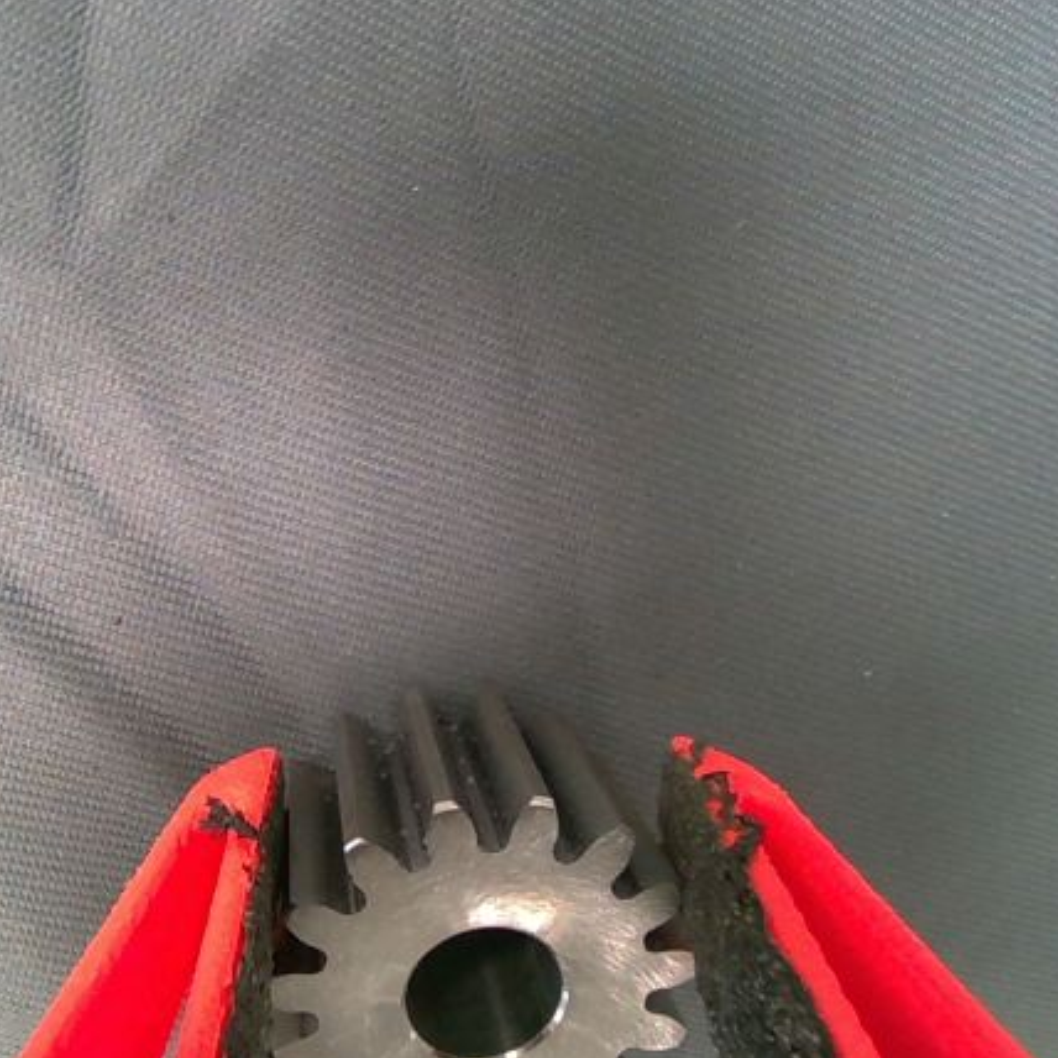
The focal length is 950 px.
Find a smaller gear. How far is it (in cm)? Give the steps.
Position in the image: (478, 947)
Edge pixels: (292, 910), (673, 910)
Size in the image = 673 - 292 = 381 px
Real size: about 3.3 cm
Distance = focal length * real size / size in the image = 950 * 3.3 / 381 = 8.2 cm
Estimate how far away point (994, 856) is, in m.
0.126
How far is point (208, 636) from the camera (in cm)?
10.3
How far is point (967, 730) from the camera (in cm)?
12.0
